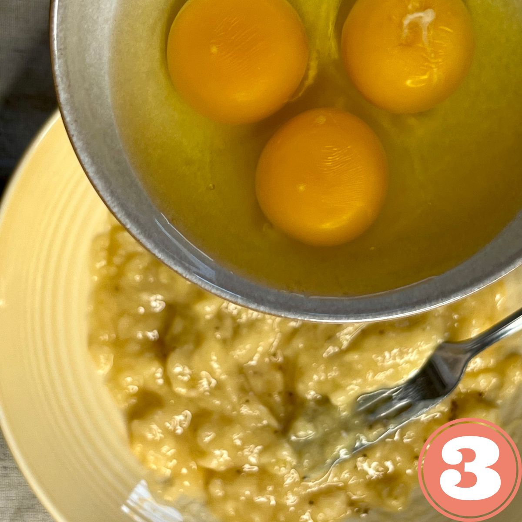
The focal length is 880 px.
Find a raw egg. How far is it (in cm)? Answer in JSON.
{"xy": [322, 177], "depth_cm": 25.8}
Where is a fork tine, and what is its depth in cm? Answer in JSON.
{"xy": [373, 399], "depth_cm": 30.1}
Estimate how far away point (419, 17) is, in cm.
25.8
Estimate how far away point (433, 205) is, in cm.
26.7
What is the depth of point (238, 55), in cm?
25.8
